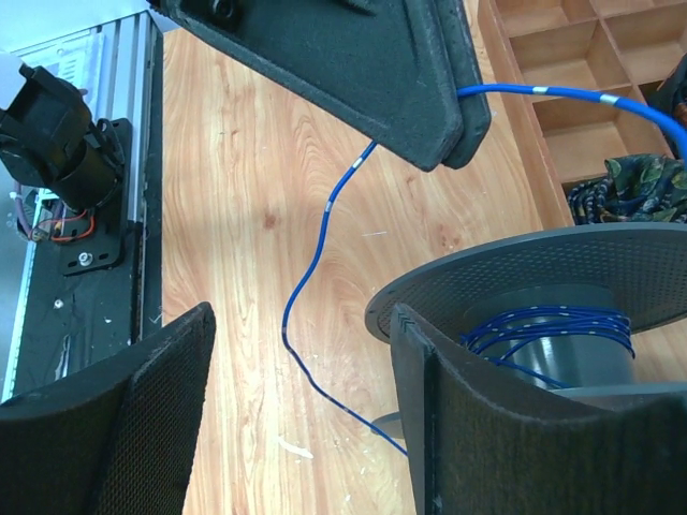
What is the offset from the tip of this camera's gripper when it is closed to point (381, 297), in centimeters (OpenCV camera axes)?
(3.2, 0.2, 9.3)

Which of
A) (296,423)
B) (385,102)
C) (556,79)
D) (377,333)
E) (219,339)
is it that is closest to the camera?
(385,102)

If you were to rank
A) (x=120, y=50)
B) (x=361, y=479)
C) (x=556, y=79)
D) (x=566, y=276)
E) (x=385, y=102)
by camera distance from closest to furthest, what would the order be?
1. (x=385, y=102)
2. (x=566, y=276)
3. (x=361, y=479)
4. (x=556, y=79)
5. (x=120, y=50)

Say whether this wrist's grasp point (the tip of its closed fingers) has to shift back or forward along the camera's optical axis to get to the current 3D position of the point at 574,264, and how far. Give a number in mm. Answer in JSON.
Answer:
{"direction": "forward", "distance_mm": 66}

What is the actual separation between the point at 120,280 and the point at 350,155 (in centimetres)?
26.4

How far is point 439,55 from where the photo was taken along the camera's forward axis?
94 millimetres

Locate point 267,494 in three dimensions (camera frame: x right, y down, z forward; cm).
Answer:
(-5.8, 17.9, 34.7)

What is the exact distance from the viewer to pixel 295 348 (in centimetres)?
39.3

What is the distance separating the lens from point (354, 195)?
1.477 feet

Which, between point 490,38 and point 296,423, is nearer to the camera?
point 296,423

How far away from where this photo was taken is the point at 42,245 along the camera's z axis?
485 millimetres

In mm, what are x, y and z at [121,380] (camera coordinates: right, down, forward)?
(-40, 22, 82)

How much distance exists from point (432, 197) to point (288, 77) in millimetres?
339

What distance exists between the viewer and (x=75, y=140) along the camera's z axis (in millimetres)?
414

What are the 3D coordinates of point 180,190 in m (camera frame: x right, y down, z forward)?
(-0.176, -0.073, 0.491)

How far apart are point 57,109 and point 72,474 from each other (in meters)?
0.427

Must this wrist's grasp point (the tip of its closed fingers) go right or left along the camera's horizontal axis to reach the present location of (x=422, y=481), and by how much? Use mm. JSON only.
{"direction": "right", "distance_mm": 29}

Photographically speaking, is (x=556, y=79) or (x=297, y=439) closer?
(x=297, y=439)

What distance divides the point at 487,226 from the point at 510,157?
79mm

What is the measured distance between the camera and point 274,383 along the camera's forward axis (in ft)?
1.257

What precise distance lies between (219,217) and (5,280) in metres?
0.245

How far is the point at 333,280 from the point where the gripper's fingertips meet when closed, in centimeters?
26.6

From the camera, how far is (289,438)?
0.362 m

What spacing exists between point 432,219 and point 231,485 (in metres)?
0.279

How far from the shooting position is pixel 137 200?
497mm

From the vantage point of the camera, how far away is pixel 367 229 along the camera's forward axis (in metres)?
0.432

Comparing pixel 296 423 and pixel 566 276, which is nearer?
pixel 566 276
